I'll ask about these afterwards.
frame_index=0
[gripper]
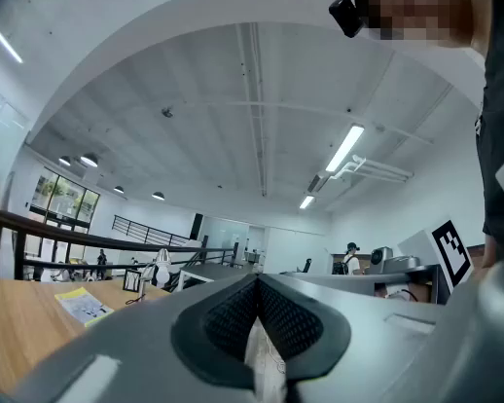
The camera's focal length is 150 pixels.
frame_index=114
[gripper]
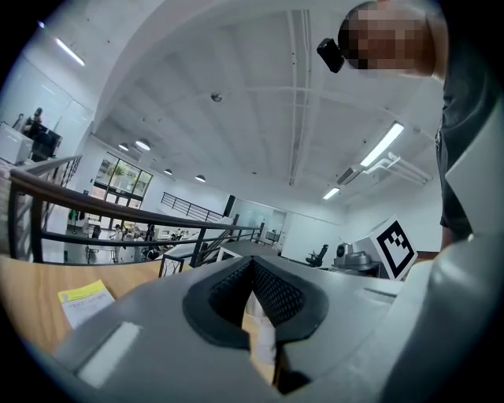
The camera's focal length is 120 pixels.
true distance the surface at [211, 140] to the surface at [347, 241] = 708 centimetres
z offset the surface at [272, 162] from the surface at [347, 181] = 199 centimetres
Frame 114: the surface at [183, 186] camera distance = 704 centimetres
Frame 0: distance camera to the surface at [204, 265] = 259 centimetres
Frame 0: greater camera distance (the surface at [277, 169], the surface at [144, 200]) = The surface at [144, 200]
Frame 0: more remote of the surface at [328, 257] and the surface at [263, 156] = The surface at [328, 257]
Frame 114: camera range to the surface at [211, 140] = 429 centimetres
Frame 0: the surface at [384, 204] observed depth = 299 centimetres
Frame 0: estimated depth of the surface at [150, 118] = 308 centimetres
